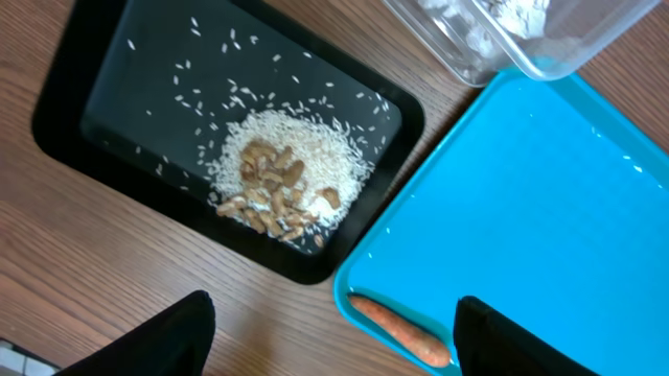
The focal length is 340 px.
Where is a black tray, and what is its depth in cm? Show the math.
Pixel: (108, 111)
Edge pixels: (65, 32), (382, 195)
Size in the image = sqrt((382 - 65)^2 + (195 - 32)^2) = 356 px
True size ≈ 29.1 cm
Depth = focal length * true size / size in the image = 340 * 29.1 / 356 = 27.8 cm
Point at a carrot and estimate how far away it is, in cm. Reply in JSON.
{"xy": [419, 341], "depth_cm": 33.9}
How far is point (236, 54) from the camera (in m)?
0.288
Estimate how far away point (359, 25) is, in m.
0.284
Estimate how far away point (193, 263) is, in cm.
33.8
